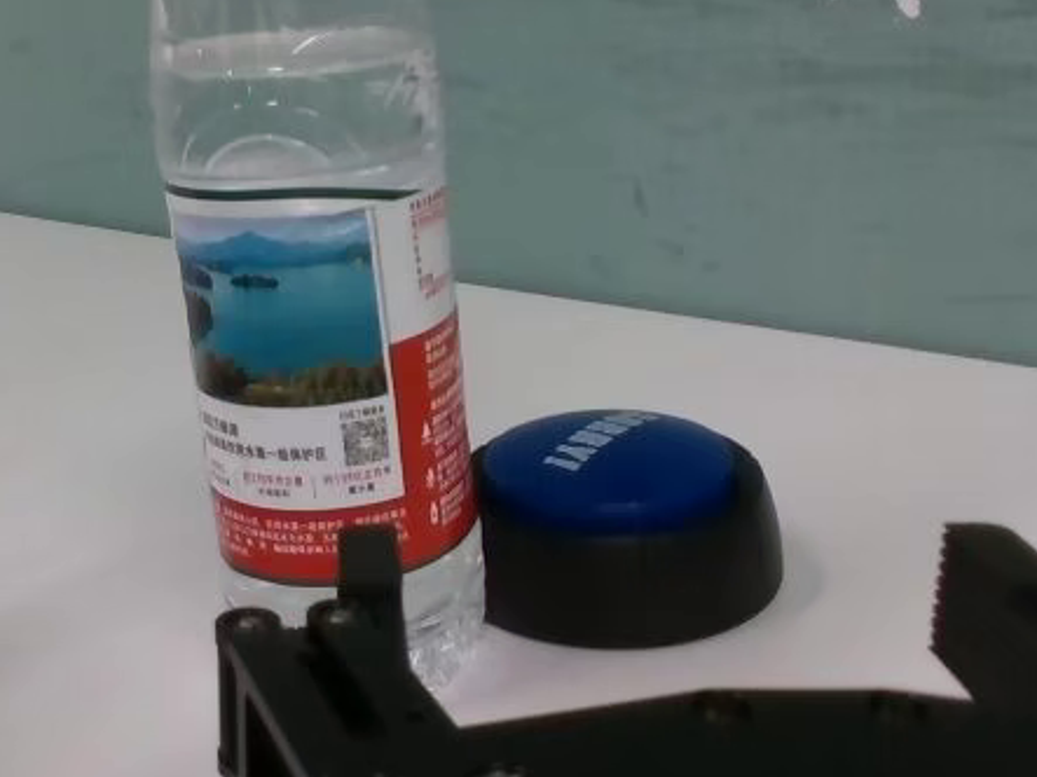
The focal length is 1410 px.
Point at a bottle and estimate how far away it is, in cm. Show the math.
Pixel: (296, 83)
Opposite edges: (177, 238), (445, 214)
Size in pixels = sqrt((445 - 177)**2 + (238 - 214)**2) = 269 px
Physical size ~ 5.8 cm
Distance from the camera = focal length * physical size / size in pixels = 1410 * 5.8 / 269 = 30.4 cm
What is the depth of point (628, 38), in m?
0.570
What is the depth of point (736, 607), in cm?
35.6
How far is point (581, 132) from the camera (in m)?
0.599
